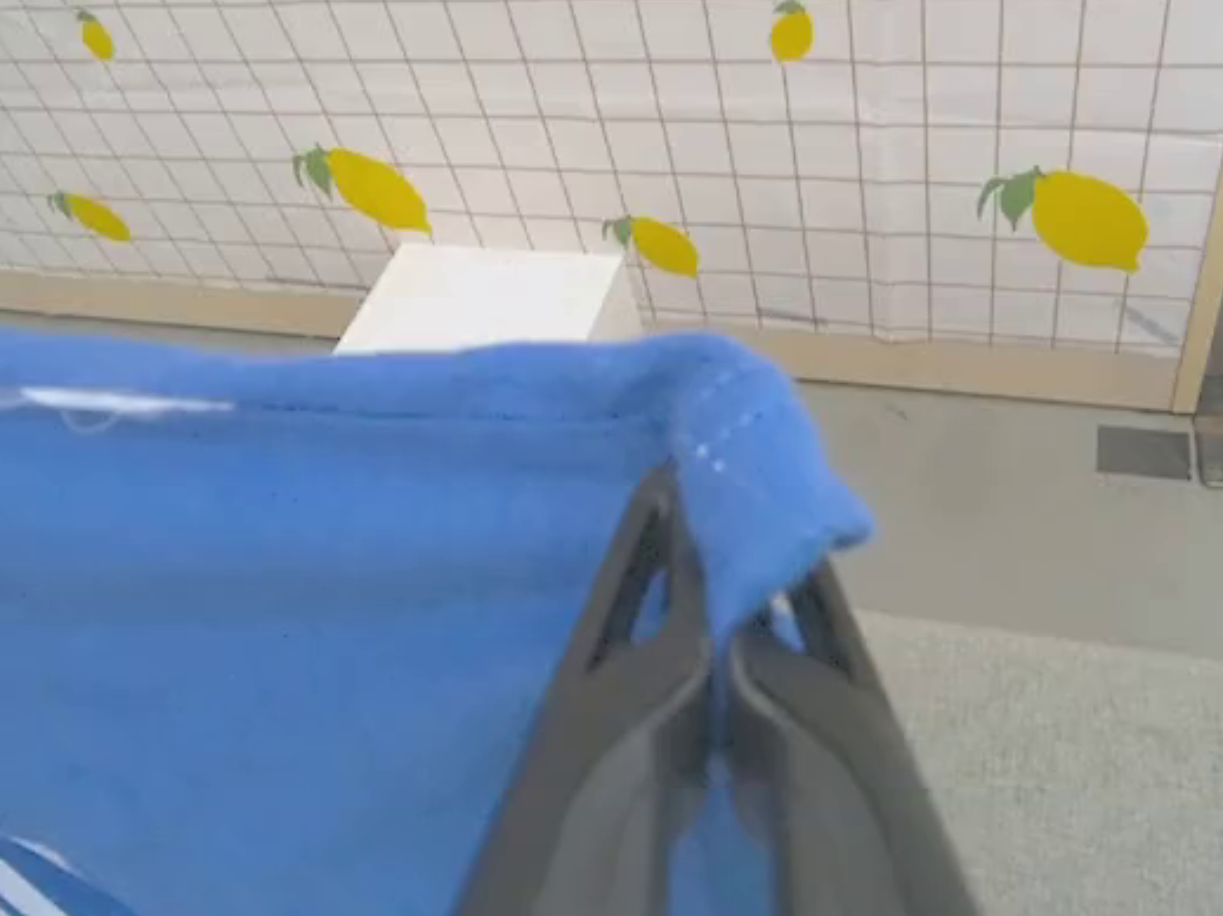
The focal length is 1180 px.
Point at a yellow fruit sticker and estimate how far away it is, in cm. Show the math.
Pixel: (1091, 223)
Endpoints: (983, 186), (1145, 240)
Size in pixels = sqrt((1145 - 983)**2 + (240 - 186)**2) = 171 px
Real size ~ 11.9 cm
Distance from the camera = focal length * real size / size in pixels = 1180 * 11.9 / 171 = 82.1 cm
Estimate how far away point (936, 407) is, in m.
0.981
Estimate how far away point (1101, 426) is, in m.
0.936
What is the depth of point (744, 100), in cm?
83.4
